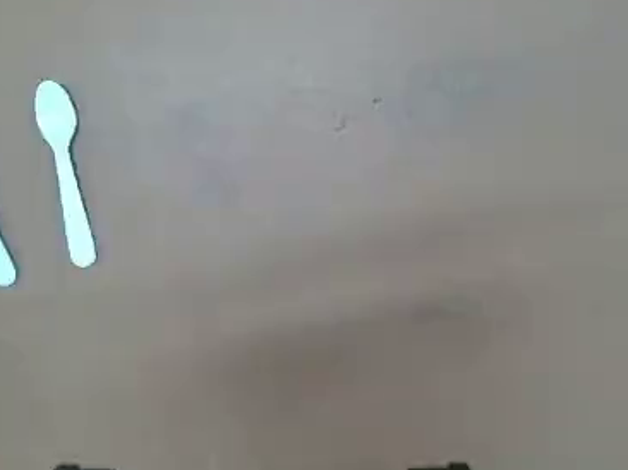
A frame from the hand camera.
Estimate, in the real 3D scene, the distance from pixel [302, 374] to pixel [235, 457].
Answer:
10.2 cm
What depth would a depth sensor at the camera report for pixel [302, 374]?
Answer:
59.7 cm
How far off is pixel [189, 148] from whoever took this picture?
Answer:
56.7 cm
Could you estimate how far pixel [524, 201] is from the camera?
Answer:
58.2 cm
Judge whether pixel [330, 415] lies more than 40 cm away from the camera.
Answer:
Yes
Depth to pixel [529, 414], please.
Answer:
60.9 cm
